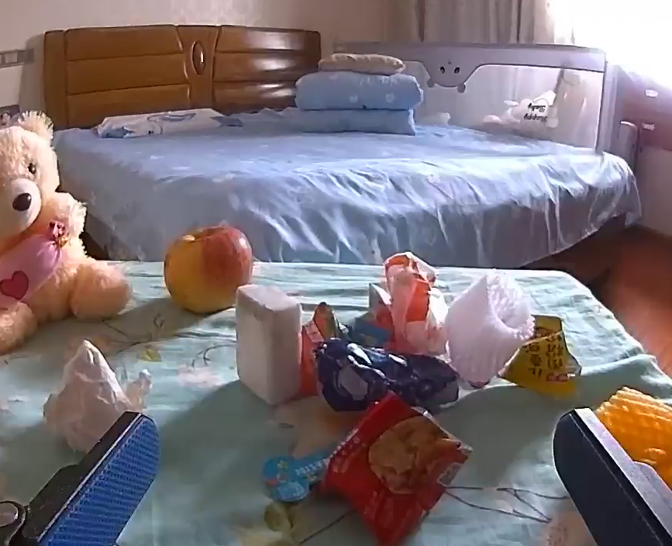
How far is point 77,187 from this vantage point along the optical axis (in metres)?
1.375

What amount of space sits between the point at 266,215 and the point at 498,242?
558mm

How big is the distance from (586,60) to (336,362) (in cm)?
207.3

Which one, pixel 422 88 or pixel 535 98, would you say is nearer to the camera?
pixel 535 98

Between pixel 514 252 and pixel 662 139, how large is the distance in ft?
6.475

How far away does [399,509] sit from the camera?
23.6 cm

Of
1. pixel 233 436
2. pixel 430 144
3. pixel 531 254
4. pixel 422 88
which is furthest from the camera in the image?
pixel 422 88

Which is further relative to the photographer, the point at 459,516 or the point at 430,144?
the point at 430,144

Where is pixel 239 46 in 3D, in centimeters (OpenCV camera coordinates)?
(-58.9, -136.8, 263.2)

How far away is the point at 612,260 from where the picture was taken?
177.6 cm

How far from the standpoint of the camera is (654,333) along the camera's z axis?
1403mm

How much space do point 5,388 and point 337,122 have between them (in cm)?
177.6

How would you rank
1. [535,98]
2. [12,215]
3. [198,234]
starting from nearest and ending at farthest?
[12,215], [198,234], [535,98]

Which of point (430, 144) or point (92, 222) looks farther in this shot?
point (430, 144)

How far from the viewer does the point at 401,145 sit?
1.586m

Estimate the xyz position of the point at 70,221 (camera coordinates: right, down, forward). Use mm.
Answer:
(-258, -50, 413)

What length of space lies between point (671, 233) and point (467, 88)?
1.452 metres

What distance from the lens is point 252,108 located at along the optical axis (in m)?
2.777

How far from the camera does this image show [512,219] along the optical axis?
102.5 cm

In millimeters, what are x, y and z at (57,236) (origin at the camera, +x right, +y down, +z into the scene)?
(-260, -35, 394)

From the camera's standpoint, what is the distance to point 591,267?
5.205 ft

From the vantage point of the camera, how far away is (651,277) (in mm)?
1866

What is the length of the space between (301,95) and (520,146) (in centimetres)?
92.3
